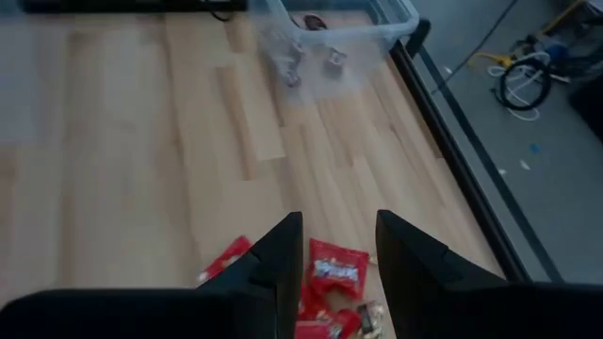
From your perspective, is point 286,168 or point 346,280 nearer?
point 346,280

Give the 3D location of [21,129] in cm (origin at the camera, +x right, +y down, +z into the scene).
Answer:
(-34.9, -5.1, 37.5)

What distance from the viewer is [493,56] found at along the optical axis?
2.078 meters

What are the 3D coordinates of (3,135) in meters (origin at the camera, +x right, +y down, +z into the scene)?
(-0.364, -0.043, 0.368)

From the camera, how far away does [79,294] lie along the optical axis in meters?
0.036

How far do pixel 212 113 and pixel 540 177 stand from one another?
6.191 feet

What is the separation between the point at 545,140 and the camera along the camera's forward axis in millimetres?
1809

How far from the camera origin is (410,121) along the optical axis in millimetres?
509

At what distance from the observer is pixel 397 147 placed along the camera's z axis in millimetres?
479

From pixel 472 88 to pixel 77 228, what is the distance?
2.104 meters

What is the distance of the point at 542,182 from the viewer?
165.6 cm

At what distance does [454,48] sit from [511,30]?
2.097 feet

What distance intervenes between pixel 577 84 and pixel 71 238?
289.5 centimetres

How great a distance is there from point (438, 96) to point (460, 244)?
158.3cm

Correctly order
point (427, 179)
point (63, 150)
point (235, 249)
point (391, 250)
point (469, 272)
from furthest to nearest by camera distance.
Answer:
point (427, 179) → point (63, 150) → point (235, 249) → point (391, 250) → point (469, 272)

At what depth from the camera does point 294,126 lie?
0.458 metres

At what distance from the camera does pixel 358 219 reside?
410mm

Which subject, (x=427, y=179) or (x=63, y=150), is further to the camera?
(x=427, y=179)

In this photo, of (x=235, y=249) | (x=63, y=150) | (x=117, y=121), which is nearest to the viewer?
(x=235, y=249)

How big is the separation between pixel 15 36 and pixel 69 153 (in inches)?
8.49

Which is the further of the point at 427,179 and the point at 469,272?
the point at 427,179

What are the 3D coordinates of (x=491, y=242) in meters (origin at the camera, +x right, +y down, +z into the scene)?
(0.264, 0.101, 0.430)

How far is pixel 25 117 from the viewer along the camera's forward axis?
0.383m
